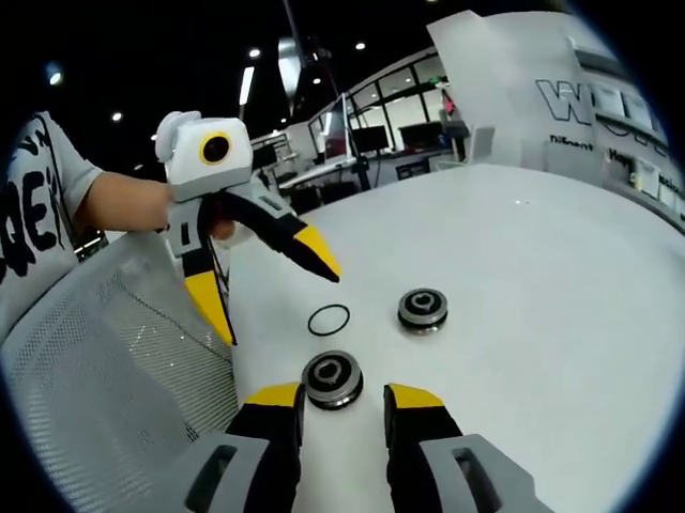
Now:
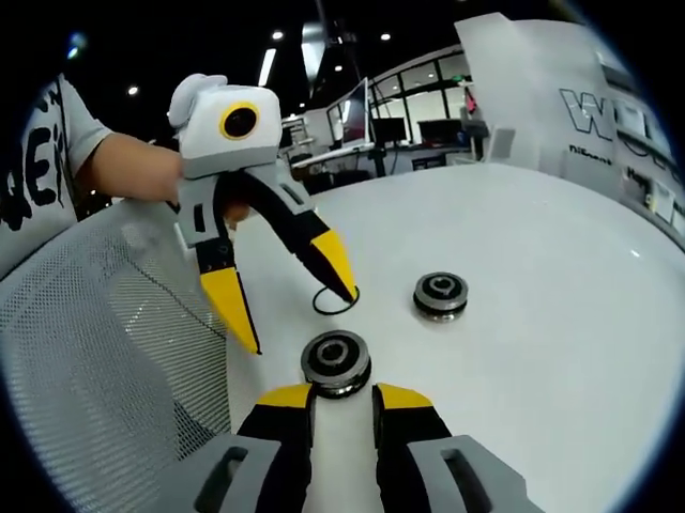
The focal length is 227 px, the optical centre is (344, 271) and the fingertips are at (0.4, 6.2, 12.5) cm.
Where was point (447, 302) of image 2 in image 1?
[429, 317]
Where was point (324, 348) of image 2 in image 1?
[321, 368]
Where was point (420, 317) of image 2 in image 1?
[404, 333]
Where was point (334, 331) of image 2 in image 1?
[328, 352]
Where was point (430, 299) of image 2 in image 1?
[413, 316]
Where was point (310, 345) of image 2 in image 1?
[308, 366]
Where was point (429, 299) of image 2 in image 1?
[412, 316]
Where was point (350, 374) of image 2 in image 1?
[345, 388]
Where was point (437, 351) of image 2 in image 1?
[422, 361]
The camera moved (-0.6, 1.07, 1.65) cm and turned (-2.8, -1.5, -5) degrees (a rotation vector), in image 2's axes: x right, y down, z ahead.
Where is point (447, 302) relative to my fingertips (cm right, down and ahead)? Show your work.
In image 1: (429, 317)
Lens distortion: too large to triangulate
Depth: about 14.4 cm
Right of the camera: about 7.1 cm
Down from the camera: about 2.2 cm
From the fingertips = (right, down, depth) - fingertips = (7.1, 2.2, 14.4) - (0.4, 6.2, 12.5) = (6.7, -4.0, 1.9) cm
If I closed now, would that point be between the fingertips? no
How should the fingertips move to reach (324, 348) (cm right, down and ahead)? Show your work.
In image 1: (321, 368)
Lens distortion: small
Without the rotation = (321, 368) rotated by (2.8, 1.5, 5) degrees = (320, 353)
Shift in y = 353 - 348 = 5 px, too small to triangulate
Depth: about 13.1 cm
Right of the camera: about -1.2 cm
Down from the camera: about 4.7 cm
From the fingertips = (right, down, depth) - fingertips = (-1.2, 4.7, 13.1) - (0.4, 6.2, 12.5) = (-1.6, -1.5, 0.6) cm
If I closed now, would that point be between the fingertips? maybe
